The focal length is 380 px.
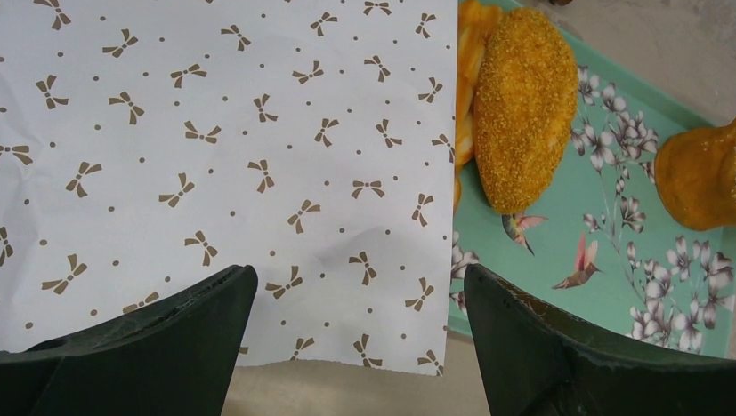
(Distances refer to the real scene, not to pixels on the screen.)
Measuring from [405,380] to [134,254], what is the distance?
0.231m

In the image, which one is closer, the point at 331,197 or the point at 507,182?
the point at 331,197

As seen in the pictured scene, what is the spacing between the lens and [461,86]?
0.305m

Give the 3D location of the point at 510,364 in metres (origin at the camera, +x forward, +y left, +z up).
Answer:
(0.099, -0.037, -0.041)

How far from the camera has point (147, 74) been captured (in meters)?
0.203

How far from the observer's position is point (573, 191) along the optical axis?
14.92 inches

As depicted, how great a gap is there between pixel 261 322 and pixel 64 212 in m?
0.106

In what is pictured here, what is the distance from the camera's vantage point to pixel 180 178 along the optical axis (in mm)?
195

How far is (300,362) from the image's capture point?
293 mm

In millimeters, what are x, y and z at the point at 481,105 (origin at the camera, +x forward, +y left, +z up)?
(293, -88, 79)

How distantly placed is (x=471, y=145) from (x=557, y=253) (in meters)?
0.149

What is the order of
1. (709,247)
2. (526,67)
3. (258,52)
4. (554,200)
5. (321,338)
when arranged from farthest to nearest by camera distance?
(709,247), (554,200), (526,67), (258,52), (321,338)

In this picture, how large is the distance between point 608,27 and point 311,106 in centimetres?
39.0

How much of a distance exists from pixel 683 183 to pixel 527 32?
10.11 inches

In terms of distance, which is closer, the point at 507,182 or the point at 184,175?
the point at 184,175

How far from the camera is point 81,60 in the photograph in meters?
0.197

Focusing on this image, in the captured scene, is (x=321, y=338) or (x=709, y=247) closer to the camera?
(x=321, y=338)

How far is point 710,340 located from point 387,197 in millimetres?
464

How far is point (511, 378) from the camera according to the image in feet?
0.322

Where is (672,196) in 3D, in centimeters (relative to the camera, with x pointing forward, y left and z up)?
(40.4, -33.1, 1.2)

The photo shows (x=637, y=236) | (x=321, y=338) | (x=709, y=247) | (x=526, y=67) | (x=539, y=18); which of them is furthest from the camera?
(x=709, y=247)

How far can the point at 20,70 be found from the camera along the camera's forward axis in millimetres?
189

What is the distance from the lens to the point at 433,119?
8.73 inches
